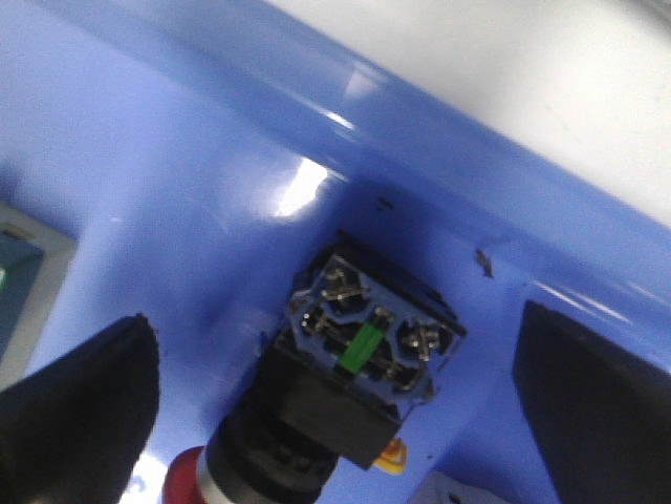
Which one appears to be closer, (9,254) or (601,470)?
(601,470)

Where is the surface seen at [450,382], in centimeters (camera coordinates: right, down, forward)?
(3.2, 4.3, 14.4)

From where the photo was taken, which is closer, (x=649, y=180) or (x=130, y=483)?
(x=649, y=180)

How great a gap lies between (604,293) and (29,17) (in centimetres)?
15.9

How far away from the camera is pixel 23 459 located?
0.068 m

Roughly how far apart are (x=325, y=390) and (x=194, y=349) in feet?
0.157

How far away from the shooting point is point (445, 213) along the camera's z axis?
0.429ft

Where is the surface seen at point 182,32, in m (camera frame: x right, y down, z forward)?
(-0.034, -0.043, 0.113)

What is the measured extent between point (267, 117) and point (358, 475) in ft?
0.343

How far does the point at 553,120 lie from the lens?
12.7cm

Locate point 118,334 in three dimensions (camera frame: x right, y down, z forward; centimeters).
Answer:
(-4.0, 1.9, 9.5)

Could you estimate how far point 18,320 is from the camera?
0.128 m

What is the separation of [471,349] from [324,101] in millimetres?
79

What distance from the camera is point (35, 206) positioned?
0.136 m

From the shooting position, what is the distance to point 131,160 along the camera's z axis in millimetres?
135

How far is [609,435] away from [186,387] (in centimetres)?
10.9

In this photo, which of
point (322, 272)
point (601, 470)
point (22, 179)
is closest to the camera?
point (601, 470)

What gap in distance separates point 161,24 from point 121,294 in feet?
0.236

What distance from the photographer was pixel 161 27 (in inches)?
4.57

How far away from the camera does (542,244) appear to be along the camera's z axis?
12.1 centimetres

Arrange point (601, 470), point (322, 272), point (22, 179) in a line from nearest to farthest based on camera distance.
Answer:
point (601, 470) < point (322, 272) < point (22, 179)

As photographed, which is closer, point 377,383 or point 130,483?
point 377,383

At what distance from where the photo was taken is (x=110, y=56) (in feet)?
0.427
